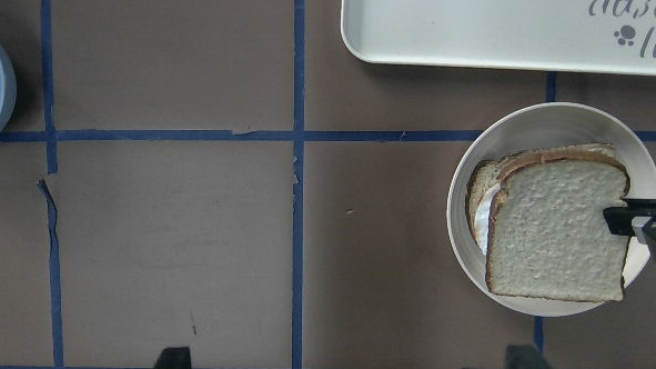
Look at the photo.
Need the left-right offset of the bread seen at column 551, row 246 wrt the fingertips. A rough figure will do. Right 20cm
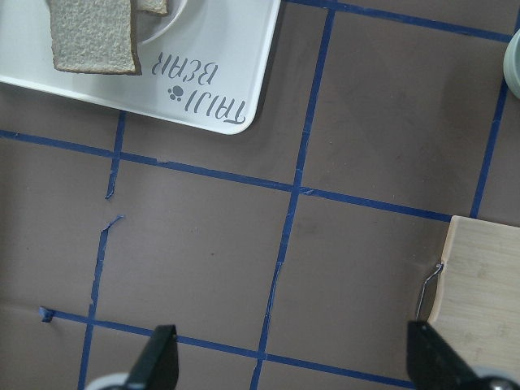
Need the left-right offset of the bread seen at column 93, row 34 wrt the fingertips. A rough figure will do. Left 21cm
